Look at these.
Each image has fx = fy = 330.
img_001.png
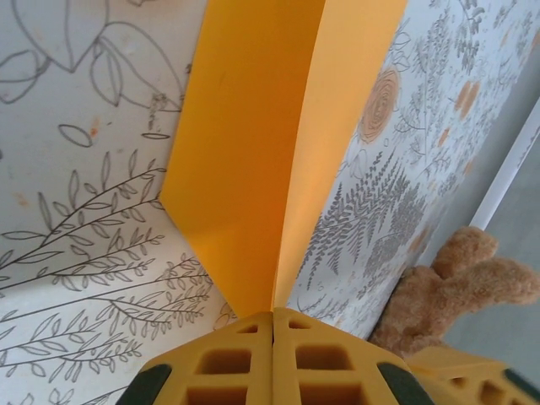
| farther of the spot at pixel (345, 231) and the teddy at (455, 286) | The teddy at (455, 286). |
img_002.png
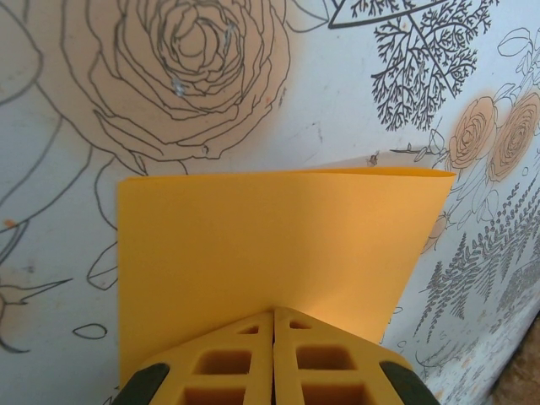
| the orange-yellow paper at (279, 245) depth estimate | 8.0 cm. |
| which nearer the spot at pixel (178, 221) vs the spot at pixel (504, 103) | The spot at pixel (178, 221). |
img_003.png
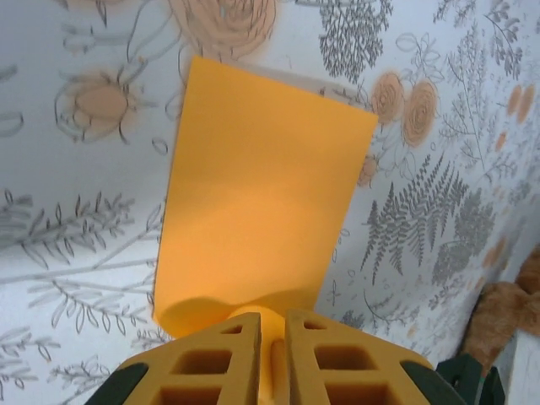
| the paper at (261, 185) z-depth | 13.9 cm. |
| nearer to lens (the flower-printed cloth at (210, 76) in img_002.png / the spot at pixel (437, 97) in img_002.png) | The flower-printed cloth at (210, 76) in img_002.png. |
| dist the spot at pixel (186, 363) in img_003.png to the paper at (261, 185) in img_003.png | 8.1 cm. |
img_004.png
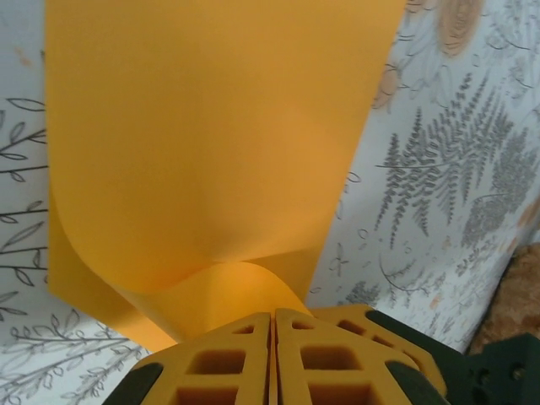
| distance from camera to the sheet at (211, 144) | 9.2 cm. |
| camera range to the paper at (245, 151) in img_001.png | 8.3 cm. |
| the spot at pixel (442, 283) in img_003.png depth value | 34.3 cm. |
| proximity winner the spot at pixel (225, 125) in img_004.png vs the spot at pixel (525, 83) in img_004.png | The spot at pixel (225, 125) in img_004.png. |
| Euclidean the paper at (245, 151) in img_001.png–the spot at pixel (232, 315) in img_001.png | 9.8 cm. |
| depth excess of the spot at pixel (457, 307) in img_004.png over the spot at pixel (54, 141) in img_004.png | 26.9 cm. |
